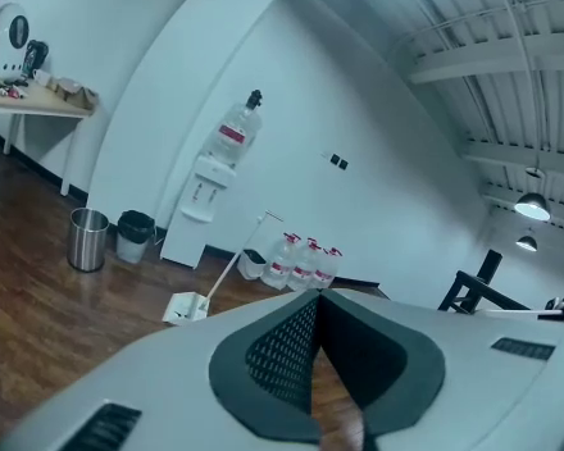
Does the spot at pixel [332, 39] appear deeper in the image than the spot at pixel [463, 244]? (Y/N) N.
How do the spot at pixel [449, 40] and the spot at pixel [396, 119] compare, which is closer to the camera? spot at pixel [449, 40]
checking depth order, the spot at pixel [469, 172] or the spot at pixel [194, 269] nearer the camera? spot at pixel [194, 269]
